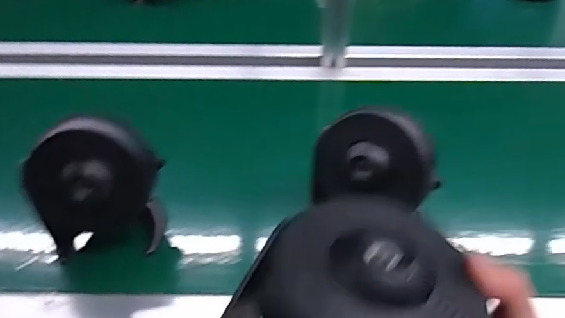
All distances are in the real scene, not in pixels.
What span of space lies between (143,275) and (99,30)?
0.859 m

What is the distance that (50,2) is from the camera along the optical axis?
1112 mm

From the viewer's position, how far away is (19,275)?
43.2 centimetres

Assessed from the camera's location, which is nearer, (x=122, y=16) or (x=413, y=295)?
(x=413, y=295)

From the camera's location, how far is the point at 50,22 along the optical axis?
1.179 metres

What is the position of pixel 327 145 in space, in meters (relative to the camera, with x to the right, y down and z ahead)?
(0.045, -0.013, 0.433)

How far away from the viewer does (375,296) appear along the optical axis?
7.86 inches

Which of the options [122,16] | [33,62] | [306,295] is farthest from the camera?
[122,16]

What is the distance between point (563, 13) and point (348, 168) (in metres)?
1.188

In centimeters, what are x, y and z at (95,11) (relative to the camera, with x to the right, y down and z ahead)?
(-48.2, -38.0, 112.8)

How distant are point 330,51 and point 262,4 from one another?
0.462m

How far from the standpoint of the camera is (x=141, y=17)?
3.772 ft

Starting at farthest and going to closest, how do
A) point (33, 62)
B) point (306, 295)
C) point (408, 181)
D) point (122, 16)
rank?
point (122, 16), point (33, 62), point (408, 181), point (306, 295)

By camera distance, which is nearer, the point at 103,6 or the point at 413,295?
the point at 413,295

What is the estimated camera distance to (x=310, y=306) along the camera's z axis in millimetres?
195

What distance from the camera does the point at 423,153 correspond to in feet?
1.298

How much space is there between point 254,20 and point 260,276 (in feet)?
3.333

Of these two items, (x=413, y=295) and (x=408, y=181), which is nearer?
(x=413, y=295)

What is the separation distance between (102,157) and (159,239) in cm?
11.3

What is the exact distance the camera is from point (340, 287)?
0.664 ft

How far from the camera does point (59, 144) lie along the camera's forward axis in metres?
0.397

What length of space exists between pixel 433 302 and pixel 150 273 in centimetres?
39.4

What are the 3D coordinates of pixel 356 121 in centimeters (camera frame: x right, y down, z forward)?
(7.1, -3.6, 41.8)
